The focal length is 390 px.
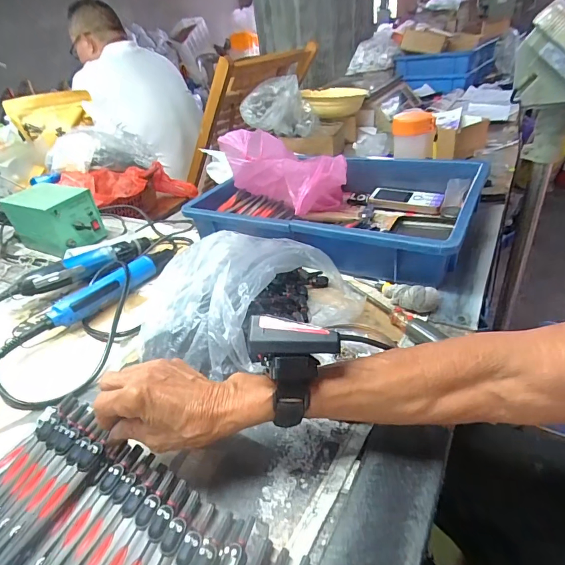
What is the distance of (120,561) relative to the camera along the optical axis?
27.2cm

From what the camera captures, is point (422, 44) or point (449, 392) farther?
point (422, 44)

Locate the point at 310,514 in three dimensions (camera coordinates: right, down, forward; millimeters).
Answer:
(21, 178, 302)

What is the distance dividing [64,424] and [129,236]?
17.69 inches

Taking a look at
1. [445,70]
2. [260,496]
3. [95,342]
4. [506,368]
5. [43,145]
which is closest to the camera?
[506,368]

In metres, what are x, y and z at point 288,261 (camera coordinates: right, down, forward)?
(0.007, -0.027, 0.509)

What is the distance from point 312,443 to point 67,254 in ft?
1.820

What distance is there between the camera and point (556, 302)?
1.385 m

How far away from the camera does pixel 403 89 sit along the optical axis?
1289 millimetres

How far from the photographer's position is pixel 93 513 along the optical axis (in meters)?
0.303

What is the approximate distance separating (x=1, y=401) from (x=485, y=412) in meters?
0.481

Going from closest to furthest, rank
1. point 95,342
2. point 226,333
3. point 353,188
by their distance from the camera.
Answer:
point 226,333, point 95,342, point 353,188

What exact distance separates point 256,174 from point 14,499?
0.506 m

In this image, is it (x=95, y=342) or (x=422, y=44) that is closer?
(x=95, y=342)

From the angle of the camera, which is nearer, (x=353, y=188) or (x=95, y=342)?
(x=95, y=342)

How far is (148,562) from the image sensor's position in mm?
267

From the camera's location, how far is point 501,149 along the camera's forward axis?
871 millimetres

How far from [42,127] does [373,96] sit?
936mm

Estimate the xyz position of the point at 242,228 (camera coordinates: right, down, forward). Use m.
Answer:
(-0.060, -0.081, 0.595)

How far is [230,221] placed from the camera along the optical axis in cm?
60.3

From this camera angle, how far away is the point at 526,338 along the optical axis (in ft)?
0.901

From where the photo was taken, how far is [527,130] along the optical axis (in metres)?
0.763

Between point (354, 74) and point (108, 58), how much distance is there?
90.5 centimetres
